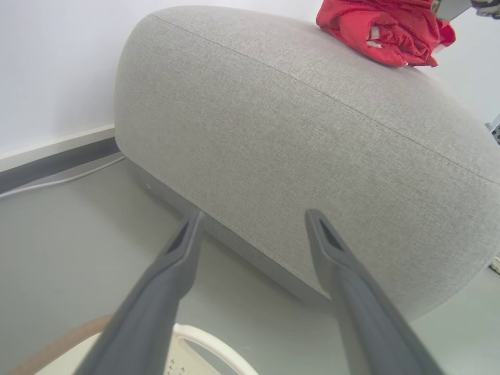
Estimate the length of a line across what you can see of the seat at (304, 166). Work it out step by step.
True size ≈ 33.0 cm
Endpoints: (261, 269), (353, 52)
Size in pixels = sqrt((353 - 261)^2 + (269 - 52)^2) = 236 px
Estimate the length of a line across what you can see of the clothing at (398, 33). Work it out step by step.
True size ≈ 18.7 cm
Endpoints: (328, 33), (454, 33)
Size in pixels = 454 - 328 = 126 px
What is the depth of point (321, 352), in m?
0.408
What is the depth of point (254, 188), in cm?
32.4
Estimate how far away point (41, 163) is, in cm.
47.6
